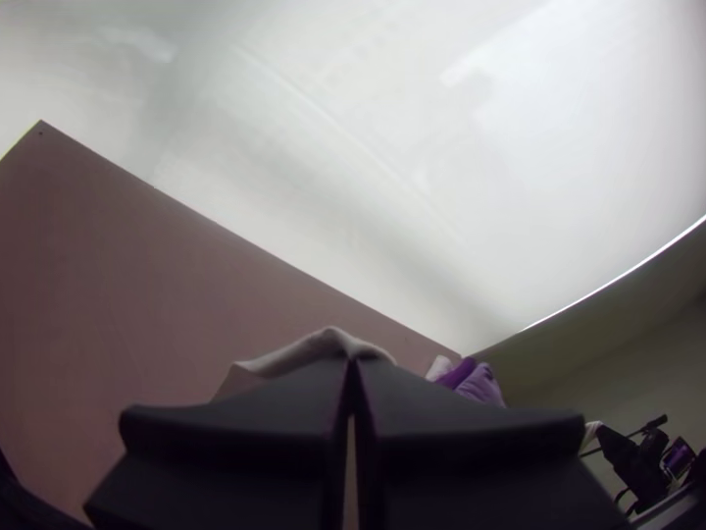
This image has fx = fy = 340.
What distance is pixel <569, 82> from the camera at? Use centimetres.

49.0 cm

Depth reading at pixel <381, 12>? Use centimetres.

41.7 cm

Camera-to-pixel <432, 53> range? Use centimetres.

47.5 cm

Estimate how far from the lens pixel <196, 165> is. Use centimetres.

59.3 cm

